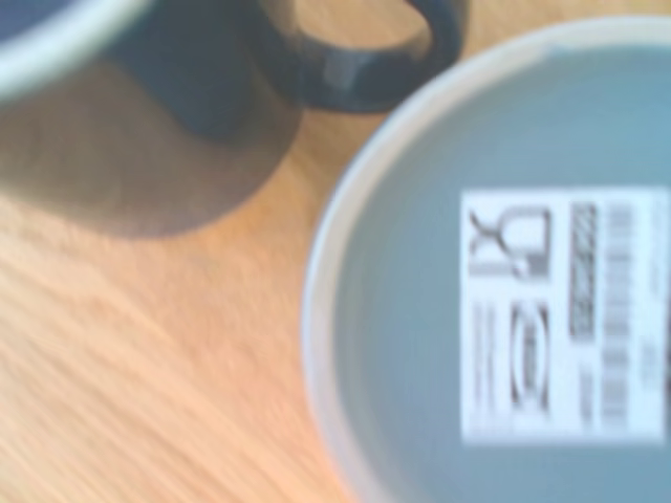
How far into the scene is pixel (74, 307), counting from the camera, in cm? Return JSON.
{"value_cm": 18.6}
